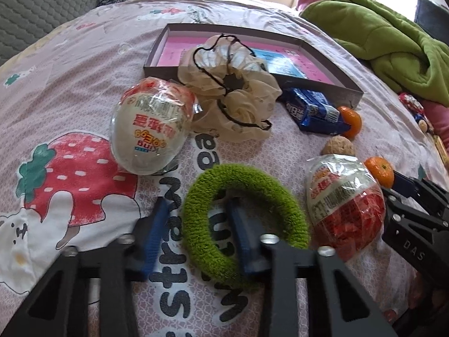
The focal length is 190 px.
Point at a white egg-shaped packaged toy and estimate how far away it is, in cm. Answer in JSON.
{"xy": [153, 115], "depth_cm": 10.7}
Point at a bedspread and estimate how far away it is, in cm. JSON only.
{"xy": [52, 98], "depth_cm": 18.9}
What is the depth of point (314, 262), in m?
0.063
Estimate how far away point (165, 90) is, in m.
0.115
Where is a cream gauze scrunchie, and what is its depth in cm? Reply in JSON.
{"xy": [227, 99], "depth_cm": 14.4}
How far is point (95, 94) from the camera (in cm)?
19.4
